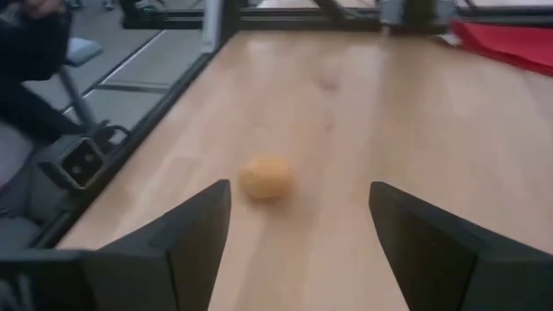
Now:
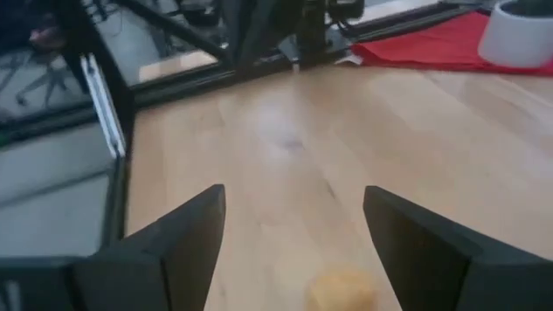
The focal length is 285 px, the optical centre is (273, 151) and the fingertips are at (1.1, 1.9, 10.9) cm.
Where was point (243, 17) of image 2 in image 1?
out of view
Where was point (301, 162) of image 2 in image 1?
[325, 102]
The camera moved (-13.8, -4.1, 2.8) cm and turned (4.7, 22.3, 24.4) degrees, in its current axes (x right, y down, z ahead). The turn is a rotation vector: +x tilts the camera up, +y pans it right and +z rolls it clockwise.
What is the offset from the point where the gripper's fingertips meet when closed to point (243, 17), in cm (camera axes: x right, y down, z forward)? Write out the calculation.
In image 1: out of view, so can't triangulate
Depth by eye ≈ 23.5 cm
Right of the camera = (x − centre x) × depth ÷ focal length = (243 − 273) × 23.5 ÷ 285 = -2.5 cm
Down from the camera = (y − centre y) × depth ÷ focal length = (17 − 151) × 23.5 ÷ 285 = -11.0 cm
Offset = (right, down, depth) − fingertips = (-2.5, -11.0, 23.5) − (1.1, 1.9, 10.9) = (-3.6, -12.9, 12.6) cm
If I closed now, would that point be between the fingertips? no
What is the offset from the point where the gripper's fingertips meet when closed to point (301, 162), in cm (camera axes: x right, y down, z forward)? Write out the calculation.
In image 1: (325, 102)
Lens distortion: small
Corrected for the turn = (325, 102) rotated by (-4.7, -22.3, -24.4) degrees = (196, 131)
Disparity in x = 196 − 301 = -105 px
Pixels from centre = 196 − 273 = -77 px
Depth = (focal length × move right − pixels from centre × move ahead) ÷ disparity = (285 × (-13.8) − (-77) × 2.8) ÷ (-105) = (-3933 − (-215.6)) ÷ (-105) = -3717.4 ÷ (-105) = 35.4 cm
Right of the camera = (x − centre x) × depth ÷ focal length = (301 − 273) × 35.4 ÷ 285 = 3.5 cm
Down from the camera = (y − centre y) × depth ÷ focal length = (162 − 151) × 35.4 ÷ 285 = 1.4 cm
Offset = (right, down, depth) − fingertips = (3.5, 1.4, 35.4) − (1.1, 1.9, 10.9) = (2.4, -0.5, 24.5) cm
If I closed now, would that point be between the fingertips? no
